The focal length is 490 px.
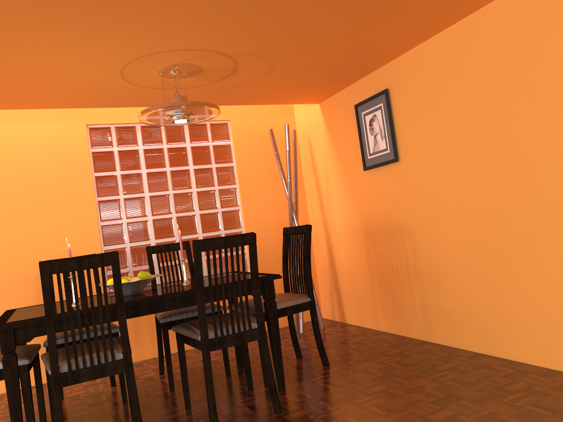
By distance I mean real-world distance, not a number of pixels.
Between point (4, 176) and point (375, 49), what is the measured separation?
250 cm

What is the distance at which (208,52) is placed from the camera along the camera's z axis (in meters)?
2.42

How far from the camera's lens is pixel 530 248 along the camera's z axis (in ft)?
7.35

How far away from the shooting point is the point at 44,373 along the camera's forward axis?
3210 millimetres

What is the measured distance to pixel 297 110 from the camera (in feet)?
13.5

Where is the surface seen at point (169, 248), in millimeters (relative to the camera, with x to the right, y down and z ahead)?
(-720, 239, 3139)

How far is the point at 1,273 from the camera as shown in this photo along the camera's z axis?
316cm

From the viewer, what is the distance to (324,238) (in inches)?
155

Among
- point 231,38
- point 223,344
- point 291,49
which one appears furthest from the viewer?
point 291,49

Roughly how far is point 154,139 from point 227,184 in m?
0.65

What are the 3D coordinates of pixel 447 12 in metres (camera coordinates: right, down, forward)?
(0.79, -0.95, 2.34)

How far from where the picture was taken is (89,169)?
11.3 ft

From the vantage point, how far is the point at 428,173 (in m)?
2.78

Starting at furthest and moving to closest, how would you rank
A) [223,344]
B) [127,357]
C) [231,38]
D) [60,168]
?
1. [60,168]
2. [231,38]
3. [223,344]
4. [127,357]

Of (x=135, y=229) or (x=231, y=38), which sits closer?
(x=231, y=38)

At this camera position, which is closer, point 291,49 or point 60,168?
point 291,49

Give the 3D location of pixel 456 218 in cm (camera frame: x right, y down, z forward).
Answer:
(94, 4, 263)

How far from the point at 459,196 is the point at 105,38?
1896 millimetres

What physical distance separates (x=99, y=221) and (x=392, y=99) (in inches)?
85.1

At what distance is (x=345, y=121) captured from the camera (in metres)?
3.48

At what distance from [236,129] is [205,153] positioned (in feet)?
1.08

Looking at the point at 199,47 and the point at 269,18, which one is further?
the point at 199,47

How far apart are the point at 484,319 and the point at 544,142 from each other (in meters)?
0.96
